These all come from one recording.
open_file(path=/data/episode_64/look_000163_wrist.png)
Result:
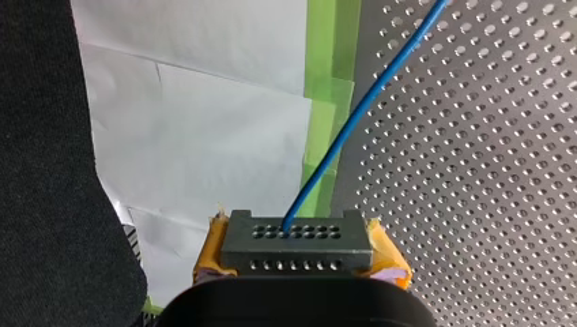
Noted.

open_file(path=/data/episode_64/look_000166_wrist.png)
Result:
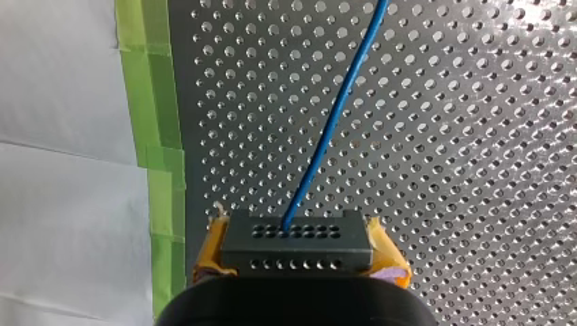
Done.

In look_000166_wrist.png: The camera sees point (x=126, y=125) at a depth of 41.5 centimeters.
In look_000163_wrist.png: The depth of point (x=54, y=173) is 54.4 centimeters.
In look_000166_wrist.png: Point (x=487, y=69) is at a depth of 35.1 centimeters.
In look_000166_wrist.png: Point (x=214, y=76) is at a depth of 38.3 centimeters.
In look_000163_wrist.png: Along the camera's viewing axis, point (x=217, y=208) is 56.8 centimeters out.
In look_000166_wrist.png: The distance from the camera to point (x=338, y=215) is 42.8 centimeters.
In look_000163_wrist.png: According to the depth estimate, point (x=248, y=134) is 48.4 centimeters from the camera.
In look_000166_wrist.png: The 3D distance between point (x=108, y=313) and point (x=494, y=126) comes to 50.4 centimeters.
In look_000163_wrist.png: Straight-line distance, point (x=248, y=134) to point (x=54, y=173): 27.4 centimeters.
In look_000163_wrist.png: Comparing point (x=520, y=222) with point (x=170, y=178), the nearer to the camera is point (x=520, y=222).
